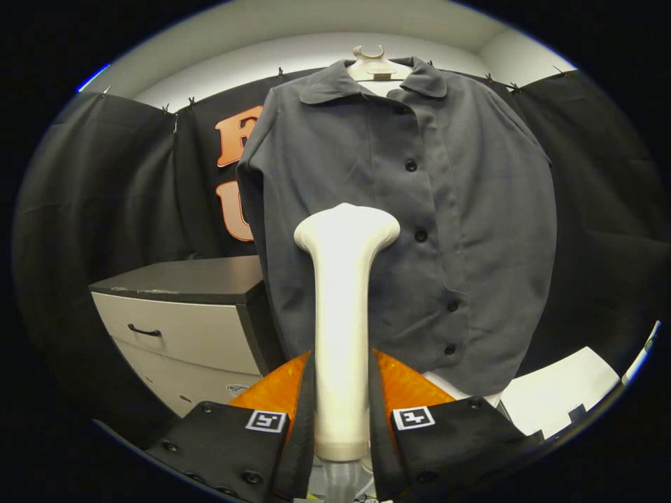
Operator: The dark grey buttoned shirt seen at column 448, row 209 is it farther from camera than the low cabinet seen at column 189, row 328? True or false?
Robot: False
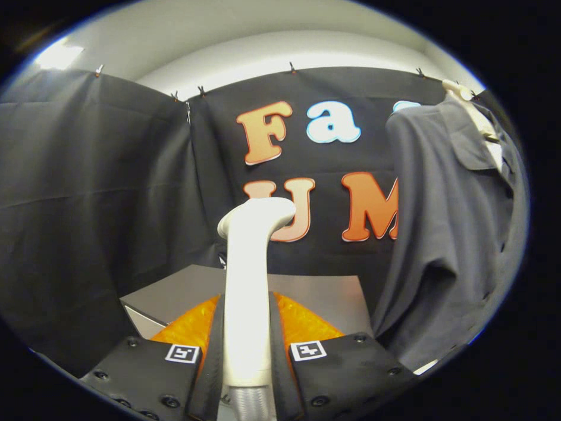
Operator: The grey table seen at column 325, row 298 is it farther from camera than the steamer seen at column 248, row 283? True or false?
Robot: True
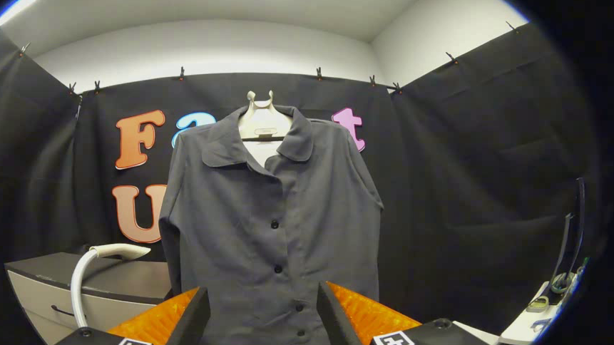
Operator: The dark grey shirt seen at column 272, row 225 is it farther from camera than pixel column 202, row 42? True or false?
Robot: False
